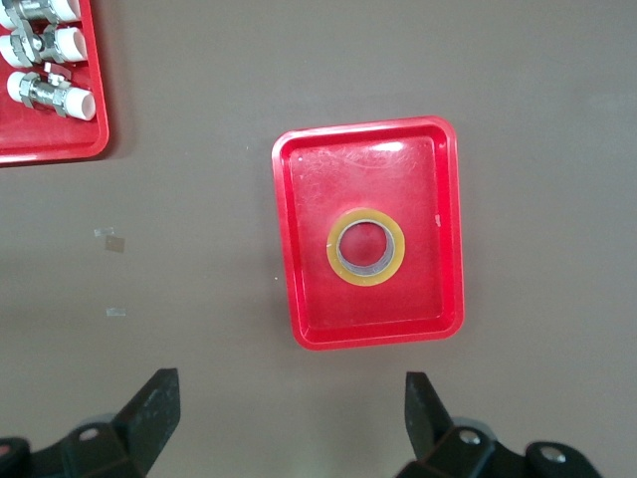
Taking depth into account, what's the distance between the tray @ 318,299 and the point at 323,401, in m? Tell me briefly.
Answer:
Between the tray @ 318,299 and the point at 323,401, the distance is 0.178 meters.
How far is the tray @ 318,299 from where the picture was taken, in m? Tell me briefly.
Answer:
Looking through the camera, the tray @ 318,299 is about 0.613 meters away.
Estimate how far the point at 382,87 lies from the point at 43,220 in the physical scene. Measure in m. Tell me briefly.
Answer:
The 3D distance between the point at 43,220 and the point at 382,87 comes to 0.562 meters.
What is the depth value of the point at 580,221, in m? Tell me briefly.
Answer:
The distance from the camera to the point at 580,221 is 0.587 meters.
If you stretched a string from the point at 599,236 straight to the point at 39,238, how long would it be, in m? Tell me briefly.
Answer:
The point at 599,236 and the point at 39,238 are 0.877 meters apart.
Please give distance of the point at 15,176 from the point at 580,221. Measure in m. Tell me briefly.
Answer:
Measured in 3D, the distance from the point at 15,176 to the point at 580,221 is 0.874 meters.
